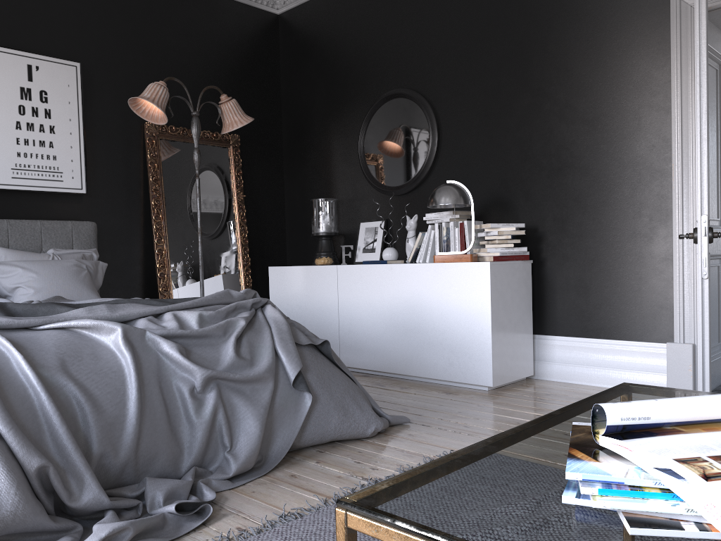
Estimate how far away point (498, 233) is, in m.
4.536
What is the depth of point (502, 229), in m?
4.555
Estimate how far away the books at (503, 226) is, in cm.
454.2
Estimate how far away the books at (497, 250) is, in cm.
455.2
